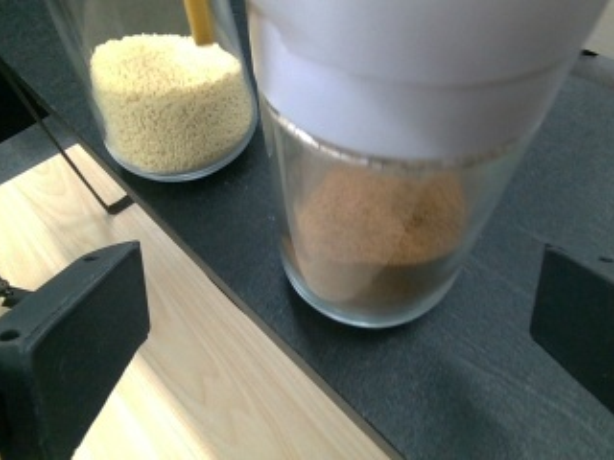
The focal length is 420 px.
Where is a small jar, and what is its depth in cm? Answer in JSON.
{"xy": [164, 77], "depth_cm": 14.7}
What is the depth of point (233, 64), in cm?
16.0
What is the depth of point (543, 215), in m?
0.170
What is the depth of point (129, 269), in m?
0.088
